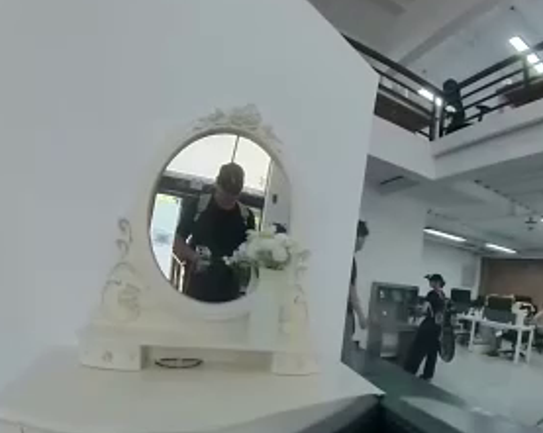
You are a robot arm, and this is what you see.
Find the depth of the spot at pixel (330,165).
110.1 cm

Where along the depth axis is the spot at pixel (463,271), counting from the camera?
424.6 cm

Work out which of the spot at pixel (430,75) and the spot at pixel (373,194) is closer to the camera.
the spot at pixel (373,194)

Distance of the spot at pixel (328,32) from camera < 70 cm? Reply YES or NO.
NO

